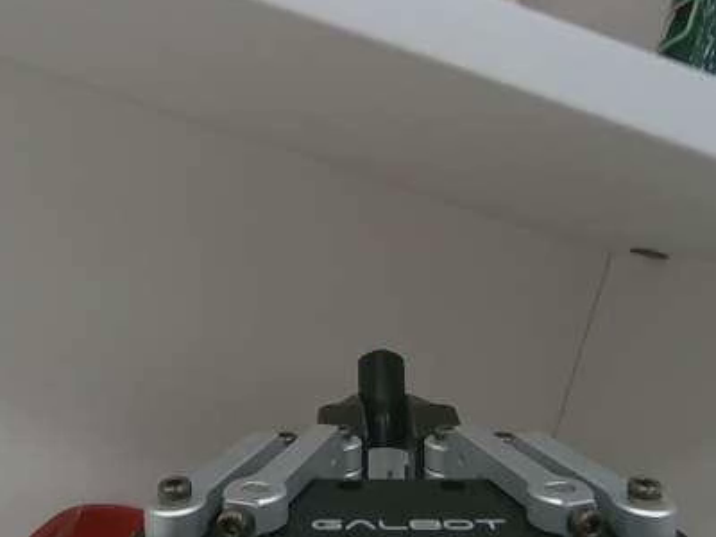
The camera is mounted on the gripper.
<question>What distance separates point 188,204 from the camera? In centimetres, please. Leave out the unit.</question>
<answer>38.3</answer>
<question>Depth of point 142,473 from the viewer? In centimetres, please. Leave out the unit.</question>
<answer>38.7</answer>
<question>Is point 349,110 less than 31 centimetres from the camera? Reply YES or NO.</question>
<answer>YES</answer>
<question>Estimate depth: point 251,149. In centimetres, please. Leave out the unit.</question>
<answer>38.4</answer>
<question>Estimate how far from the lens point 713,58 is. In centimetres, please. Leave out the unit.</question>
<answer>26.3</answer>
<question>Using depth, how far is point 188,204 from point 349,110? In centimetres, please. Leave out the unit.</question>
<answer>17.6</answer>
